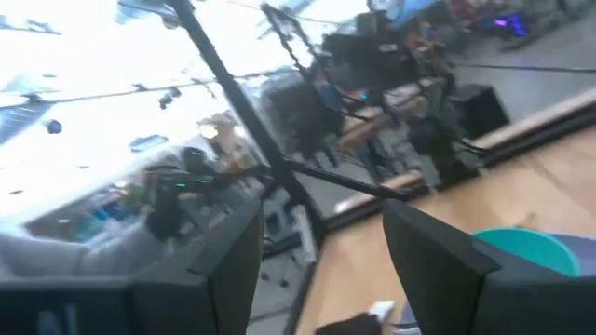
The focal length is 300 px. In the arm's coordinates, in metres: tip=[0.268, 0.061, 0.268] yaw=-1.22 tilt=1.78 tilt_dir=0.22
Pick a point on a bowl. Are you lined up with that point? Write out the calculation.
Bowl: pixel (521, 246)
Spot straight below the gripper: below the image
Offset right in the image ≈ 0.155 m
Offset up in the image ≈ 0.207 m
Image right, in the arm's axes = (cos(yaw), sin(yaw)) = (cos(-1.22), sin(-1.22)) = (0.344, -0.939)
Image up, in the arm's axes = (-sin(yaw), cos(yaw)) = (0.939, 0.344)
Move = offset right × image right + offset up × image up = 0.155 × (0.344, -0.939) + 0.207 × (0.939, 0.344) = (0.248, -0.074) m
Target = tip + move = (0.268, 0.061) + (0.248, -0.074) = (0.516, -0.013) m
Distance to move = √(0.248² + (-0.074)²) = 0.259 m
Lined up (within 0.02 m)? 0.259 ≥ 0.02, so no
